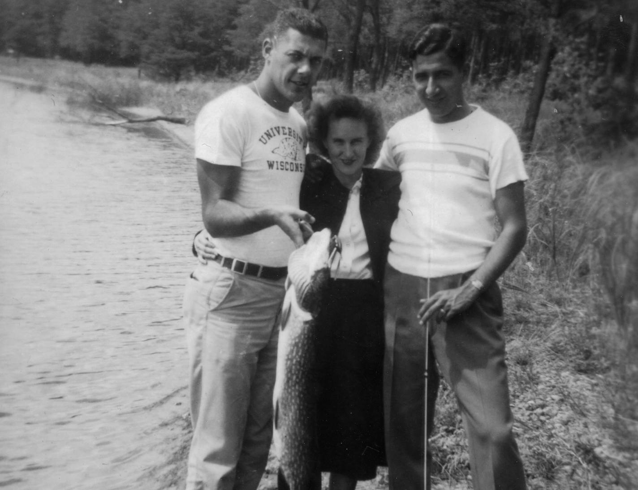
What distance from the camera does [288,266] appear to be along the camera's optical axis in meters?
2.57

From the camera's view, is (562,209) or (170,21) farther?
(170,21)

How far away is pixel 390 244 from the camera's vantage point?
9.12ft

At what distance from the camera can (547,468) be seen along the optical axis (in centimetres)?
336

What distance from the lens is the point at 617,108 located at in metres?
1.78

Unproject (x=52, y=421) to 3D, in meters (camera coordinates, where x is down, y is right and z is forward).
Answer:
(1.41, -2.13, 4.87)

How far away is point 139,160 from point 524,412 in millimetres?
14478

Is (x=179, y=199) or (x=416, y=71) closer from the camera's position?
(x=416, y=71)

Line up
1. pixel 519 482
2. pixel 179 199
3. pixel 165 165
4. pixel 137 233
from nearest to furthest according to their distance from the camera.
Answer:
pixel 519 482 → pixel 137 233 → pixel 179 199 → pixel 165 165

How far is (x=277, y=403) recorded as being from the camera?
260 cm

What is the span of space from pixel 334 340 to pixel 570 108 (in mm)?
1746

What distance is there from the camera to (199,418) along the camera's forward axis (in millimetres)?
2854

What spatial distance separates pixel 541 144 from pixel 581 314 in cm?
368

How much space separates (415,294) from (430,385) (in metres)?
0.45

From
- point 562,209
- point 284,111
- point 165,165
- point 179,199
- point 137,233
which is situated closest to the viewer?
point 284,111

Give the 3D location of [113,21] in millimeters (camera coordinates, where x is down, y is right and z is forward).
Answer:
(-3886, -3582, 10602)

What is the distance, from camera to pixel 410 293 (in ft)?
8.70

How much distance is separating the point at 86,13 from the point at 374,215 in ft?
23.7

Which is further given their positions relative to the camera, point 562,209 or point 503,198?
point 562,209

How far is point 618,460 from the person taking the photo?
2.78m

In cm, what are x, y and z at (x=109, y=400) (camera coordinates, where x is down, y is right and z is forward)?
(132, -178, 516)

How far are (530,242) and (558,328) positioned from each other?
5.28 feet

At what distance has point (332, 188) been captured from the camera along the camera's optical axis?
2.88m
